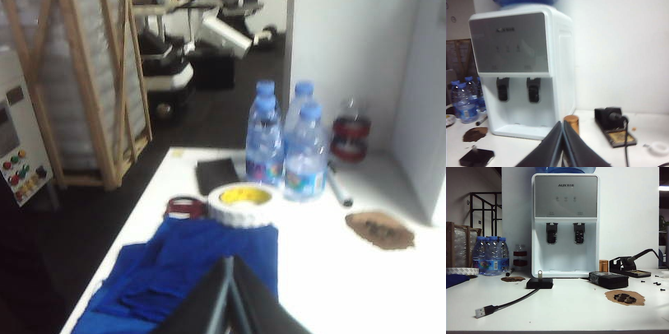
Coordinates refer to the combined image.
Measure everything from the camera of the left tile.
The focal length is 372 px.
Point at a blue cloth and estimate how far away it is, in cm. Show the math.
Position in the image: (182, 276)
Endpoints: (81, 314), (277, 234)
Apparent span = √((277 − 81)² + (314 − 234)²) = 212 px
Real span ≈ 26.6 cm
Distance from the camera = focal length × real span ÷ apparent span = 372 × 26.6 ÷ 212 = 46.7 cm
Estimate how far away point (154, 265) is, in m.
0.472
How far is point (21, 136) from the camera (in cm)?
158.0
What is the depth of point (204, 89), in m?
3.126
